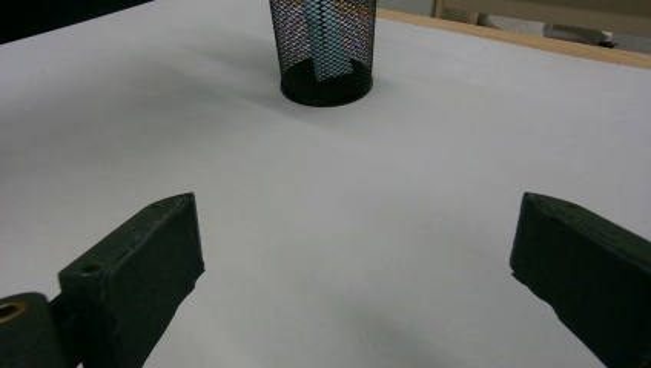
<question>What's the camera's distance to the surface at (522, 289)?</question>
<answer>15.4 cm.</answer>
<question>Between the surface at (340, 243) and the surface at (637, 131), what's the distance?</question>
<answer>22.9 cm.</answer>
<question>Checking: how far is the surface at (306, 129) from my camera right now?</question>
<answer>25.5 cm.</answer>
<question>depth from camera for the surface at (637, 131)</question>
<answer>23.3 cm.</answer>
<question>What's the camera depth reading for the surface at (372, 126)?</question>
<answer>25.3 cm.</answer>
